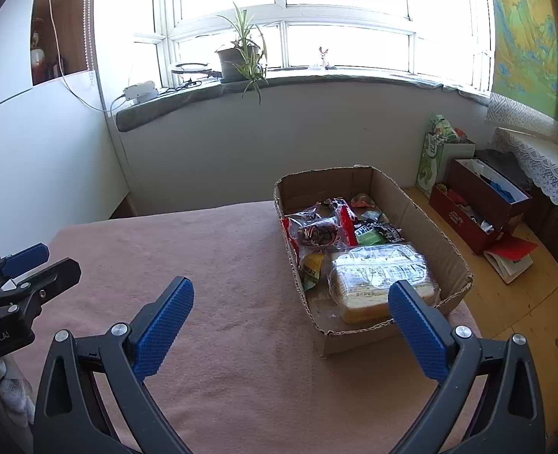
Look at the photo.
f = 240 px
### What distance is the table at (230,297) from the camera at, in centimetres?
27.2

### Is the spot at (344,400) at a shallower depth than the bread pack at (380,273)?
Yep

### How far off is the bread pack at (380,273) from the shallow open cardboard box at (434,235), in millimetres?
89

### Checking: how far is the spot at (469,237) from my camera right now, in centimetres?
57.1

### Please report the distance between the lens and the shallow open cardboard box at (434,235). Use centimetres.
23.6

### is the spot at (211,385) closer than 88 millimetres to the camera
Nope

